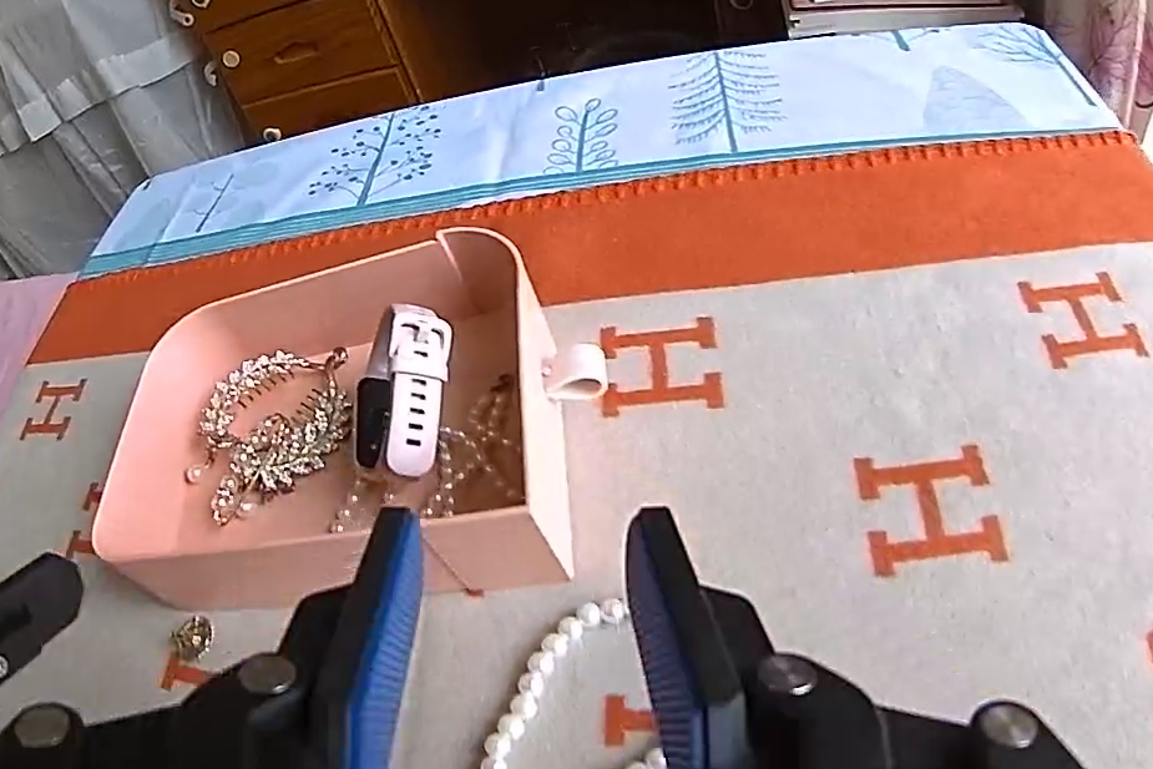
Question: In a selfie-style mirrored version of this photo, is the gold leaf hair comb on the left side?
Answer: no

Question: To push the gold brooch off the farther of the photo's left and right edges, which side of it do I poke, right or left?
Answer: left

Question: From the middle of the image, which direction, right or left, should a sideways sweep go so that it reaches the border having never met the gold brooch?
Answer: right

